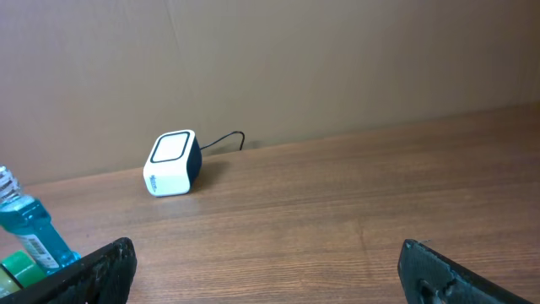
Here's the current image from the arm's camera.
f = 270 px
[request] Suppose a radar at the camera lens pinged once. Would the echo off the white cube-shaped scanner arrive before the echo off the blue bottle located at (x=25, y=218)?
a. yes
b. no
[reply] b
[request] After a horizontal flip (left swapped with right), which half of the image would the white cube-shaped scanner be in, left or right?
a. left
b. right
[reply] b
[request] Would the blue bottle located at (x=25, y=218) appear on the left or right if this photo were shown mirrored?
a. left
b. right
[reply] b
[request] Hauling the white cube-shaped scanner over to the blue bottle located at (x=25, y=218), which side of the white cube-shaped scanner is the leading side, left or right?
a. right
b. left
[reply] b
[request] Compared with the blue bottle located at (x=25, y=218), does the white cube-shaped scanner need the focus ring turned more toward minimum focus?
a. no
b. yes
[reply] a
